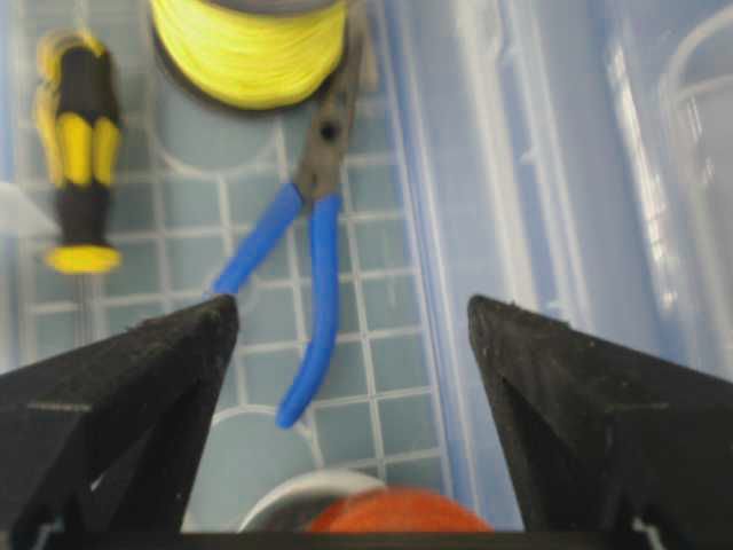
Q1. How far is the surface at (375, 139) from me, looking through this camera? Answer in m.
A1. The depth is 0.321 m.

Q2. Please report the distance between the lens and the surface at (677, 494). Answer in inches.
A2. 3.1 in or so.

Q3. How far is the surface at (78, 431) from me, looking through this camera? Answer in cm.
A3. Close to 8.5 cm.

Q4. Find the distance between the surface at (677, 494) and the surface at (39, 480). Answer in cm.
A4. Best guess: 6.7 cm.

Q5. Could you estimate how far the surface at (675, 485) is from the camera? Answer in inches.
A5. About 3.1 in.

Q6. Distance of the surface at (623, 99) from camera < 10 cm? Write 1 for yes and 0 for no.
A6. 0

